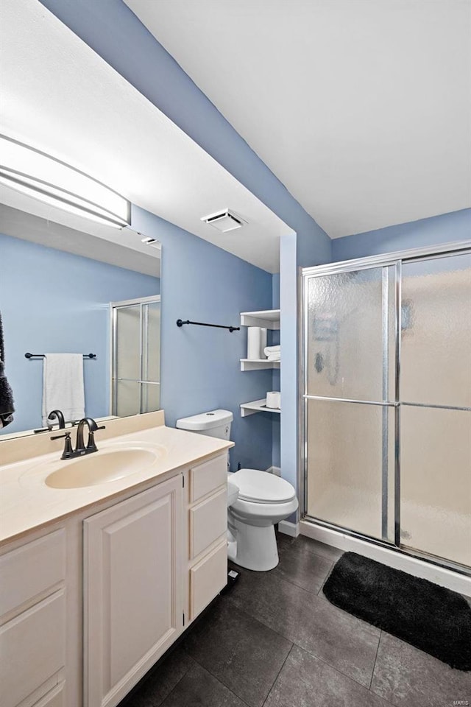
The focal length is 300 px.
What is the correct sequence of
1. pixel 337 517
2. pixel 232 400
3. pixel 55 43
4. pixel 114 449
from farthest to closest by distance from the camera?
pixel 232 400, pixel 337 517, pixel 114 449, pixel 55 43

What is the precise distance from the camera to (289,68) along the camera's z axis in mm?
1188

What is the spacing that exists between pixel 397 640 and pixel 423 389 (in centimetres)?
126

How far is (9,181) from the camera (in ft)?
4.11

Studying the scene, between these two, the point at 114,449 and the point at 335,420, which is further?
the point at 335,420

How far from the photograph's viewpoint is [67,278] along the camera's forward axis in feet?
4.69

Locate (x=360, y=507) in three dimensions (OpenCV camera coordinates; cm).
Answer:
(86, 106, 206)

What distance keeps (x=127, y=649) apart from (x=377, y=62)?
7.71ft

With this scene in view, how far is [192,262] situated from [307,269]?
2.79ft

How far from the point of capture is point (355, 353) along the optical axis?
206 centimetres

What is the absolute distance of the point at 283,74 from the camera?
121 cm

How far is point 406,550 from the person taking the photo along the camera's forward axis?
73.1 inches

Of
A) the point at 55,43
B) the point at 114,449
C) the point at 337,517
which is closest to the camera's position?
the point at 55,43

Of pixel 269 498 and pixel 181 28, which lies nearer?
pixel 181 28

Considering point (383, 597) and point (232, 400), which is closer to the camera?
point (383, 597)

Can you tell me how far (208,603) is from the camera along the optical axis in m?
1.40

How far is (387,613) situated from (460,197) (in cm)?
260

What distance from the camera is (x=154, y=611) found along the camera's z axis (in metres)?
1.12

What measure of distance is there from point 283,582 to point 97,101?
95.8 inches

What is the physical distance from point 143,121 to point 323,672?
2314mm

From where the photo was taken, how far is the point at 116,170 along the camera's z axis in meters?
1.46

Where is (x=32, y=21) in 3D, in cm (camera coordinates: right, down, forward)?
(-55, -91, 82)

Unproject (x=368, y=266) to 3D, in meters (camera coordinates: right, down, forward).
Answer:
(0.88, -0.57, 1.98)
